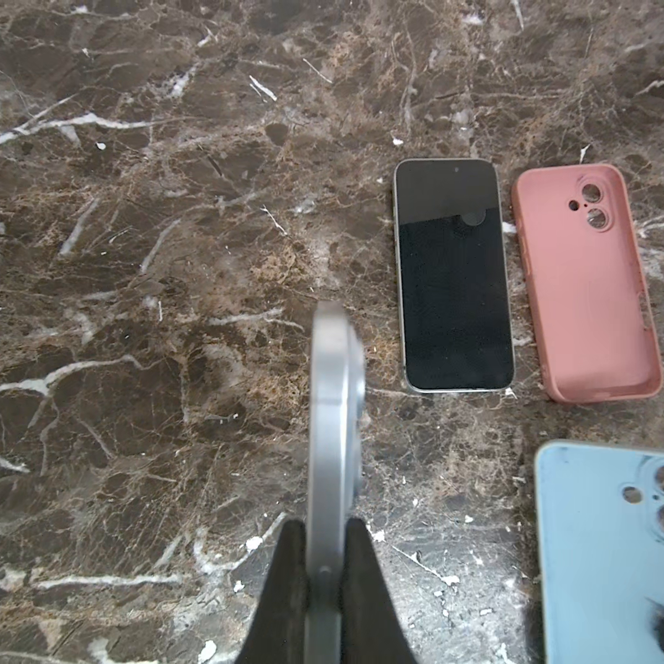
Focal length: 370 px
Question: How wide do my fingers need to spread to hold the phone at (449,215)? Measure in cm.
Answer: Approximately 7.2cm.

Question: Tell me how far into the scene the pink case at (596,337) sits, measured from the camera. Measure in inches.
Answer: It's about 9.6in away.

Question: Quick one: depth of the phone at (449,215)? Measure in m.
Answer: The phone at (449,215) sits about 0.248m away.

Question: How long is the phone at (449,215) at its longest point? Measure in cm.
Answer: Around 14.6cm long.

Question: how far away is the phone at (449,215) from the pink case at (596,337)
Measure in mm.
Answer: Roughly 123mm.

